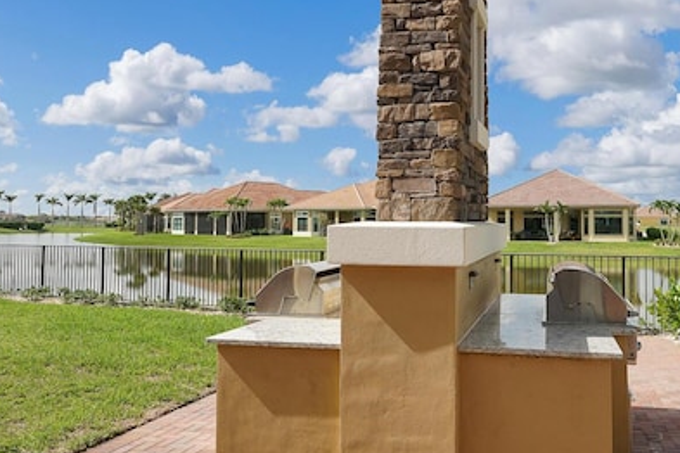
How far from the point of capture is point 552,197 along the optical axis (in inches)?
1517

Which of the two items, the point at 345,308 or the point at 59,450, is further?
the point at 59,450

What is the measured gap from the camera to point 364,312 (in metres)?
3.90

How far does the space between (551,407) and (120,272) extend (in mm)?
14647

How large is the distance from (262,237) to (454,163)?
148 feet

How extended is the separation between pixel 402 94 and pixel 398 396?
1.94 meters

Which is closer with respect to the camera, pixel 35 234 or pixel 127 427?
pixel 127 427

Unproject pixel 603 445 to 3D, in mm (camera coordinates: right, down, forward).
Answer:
(1521, 1264, 3585)

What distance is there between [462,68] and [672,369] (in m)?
5.26

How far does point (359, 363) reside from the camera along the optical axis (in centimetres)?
394

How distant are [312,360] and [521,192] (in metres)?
38.1

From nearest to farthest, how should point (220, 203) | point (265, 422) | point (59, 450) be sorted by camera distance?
point (265, 422)
point (59, 450)
point (220, 203)

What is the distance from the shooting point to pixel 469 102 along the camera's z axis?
4500 mm

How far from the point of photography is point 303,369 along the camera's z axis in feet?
13.8

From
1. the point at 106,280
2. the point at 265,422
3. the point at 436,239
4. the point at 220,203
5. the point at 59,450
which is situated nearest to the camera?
the point at 436,239

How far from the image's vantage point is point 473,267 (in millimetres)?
4498

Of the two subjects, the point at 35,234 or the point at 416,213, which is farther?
the point at 35,234

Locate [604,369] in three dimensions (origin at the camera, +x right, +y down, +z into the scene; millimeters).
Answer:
(1538, 830, 3576)

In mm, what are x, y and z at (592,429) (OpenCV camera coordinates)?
(1468, 1179, 3602)

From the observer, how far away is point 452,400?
375 cm

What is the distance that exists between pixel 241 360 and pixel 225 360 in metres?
0.11

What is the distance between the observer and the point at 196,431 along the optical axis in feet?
19.2

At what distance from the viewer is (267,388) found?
14.1 ft
